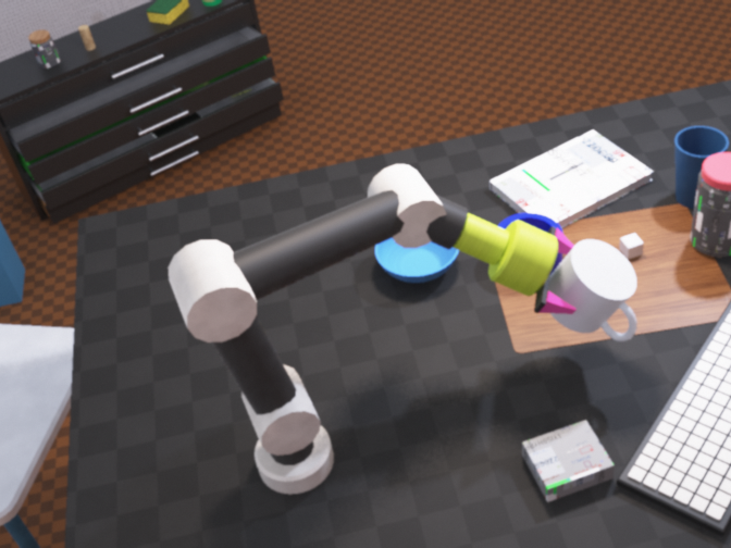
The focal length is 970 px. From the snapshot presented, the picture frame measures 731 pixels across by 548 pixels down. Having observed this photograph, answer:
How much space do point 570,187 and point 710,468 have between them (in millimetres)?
534

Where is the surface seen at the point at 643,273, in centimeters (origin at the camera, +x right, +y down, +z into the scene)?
(39.8, -0.1, 137.8)

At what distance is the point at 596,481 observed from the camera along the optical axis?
3.728ft

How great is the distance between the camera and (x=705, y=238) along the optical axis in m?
1.36

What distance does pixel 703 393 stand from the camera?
47.07 inches

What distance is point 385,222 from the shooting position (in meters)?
1.12

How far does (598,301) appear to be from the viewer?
1162 millimetres

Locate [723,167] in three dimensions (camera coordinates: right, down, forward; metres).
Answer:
(0.489, -0.145, 1.309)

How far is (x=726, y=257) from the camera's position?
138.2 centimetres

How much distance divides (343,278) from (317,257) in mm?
400

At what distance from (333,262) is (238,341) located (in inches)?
5.64

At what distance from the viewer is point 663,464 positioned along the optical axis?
113.0 cm

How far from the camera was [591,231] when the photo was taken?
4.772 feet

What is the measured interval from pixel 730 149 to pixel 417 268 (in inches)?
22.05

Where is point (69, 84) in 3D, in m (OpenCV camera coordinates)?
(-0.837, -0.536, 2.770)

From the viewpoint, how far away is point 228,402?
1305mm
